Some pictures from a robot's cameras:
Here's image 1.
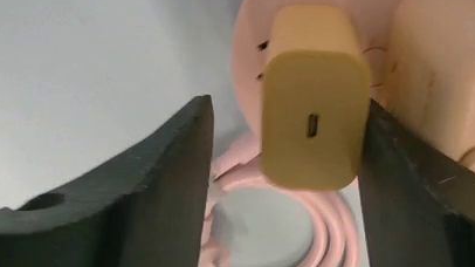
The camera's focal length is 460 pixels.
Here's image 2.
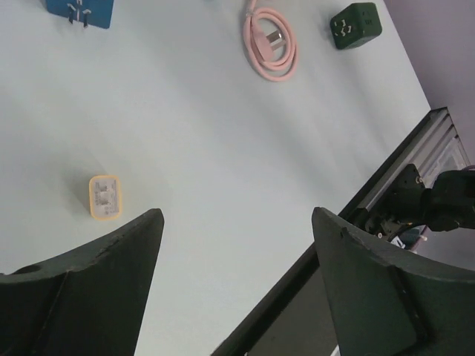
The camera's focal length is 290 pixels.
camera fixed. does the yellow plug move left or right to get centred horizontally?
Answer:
right
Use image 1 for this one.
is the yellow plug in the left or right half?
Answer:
right
